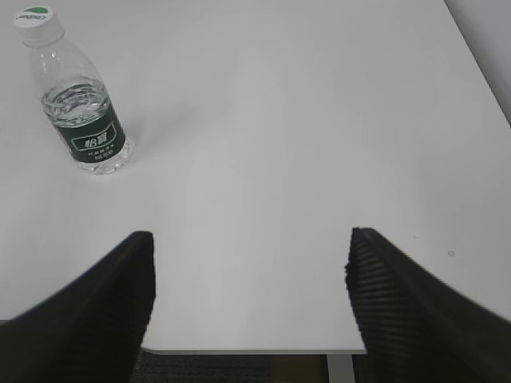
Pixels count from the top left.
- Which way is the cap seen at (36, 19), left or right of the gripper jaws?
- From what I can see, left.
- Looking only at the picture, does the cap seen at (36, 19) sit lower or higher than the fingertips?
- The cap seen at (36, 19) is higher in the picture.
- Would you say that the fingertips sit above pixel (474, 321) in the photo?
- Yes.
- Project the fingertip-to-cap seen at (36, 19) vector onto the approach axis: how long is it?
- The cap seen at (36, 19): 23.6 cm.
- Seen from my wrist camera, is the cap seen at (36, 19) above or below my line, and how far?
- Jog 5.8 cm up.
